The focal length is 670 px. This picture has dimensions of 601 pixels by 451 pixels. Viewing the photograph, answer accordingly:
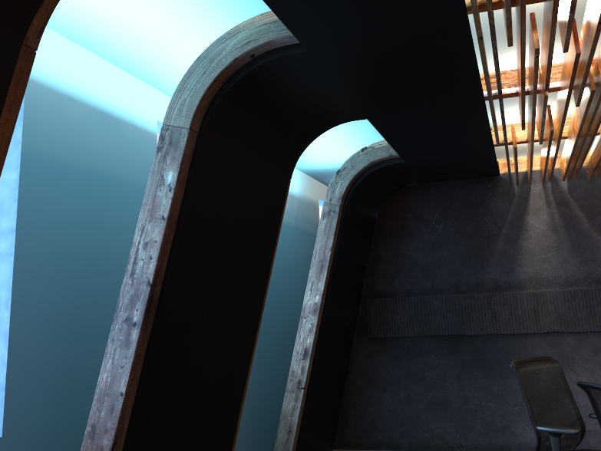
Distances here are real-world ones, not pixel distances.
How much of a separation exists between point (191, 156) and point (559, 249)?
532 cm

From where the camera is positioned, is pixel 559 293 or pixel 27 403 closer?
pixel 27 403

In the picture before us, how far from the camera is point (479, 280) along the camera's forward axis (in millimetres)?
7919

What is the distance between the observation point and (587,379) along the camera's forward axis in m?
7.50

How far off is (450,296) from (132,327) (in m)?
5.07

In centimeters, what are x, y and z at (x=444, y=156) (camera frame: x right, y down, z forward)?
(140, -68, 654)

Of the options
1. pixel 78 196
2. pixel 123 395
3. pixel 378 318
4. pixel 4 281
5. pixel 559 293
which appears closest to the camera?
pixel 123 395

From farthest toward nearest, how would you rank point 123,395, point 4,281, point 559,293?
point 559,293 → point 4,281 → point 123,395

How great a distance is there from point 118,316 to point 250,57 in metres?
1.57

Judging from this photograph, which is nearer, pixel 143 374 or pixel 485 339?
pixel 143 374

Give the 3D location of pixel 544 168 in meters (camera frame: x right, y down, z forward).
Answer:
(2.46, -0.58, 6.81)

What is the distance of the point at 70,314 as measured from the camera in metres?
4.51

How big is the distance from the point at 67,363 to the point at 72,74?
1927 millimetres

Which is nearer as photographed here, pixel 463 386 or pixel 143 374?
pixel 143 374

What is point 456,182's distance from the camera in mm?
8100

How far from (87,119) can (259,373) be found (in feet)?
12.6

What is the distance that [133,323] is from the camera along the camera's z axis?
12.0ft

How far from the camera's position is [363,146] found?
826 cm

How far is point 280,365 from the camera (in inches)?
325

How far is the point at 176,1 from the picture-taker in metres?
4.07

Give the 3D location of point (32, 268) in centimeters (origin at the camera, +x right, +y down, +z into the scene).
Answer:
(-163, 26, 417)

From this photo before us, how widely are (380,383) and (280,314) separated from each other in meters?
1.41

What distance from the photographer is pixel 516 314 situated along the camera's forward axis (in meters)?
7.75
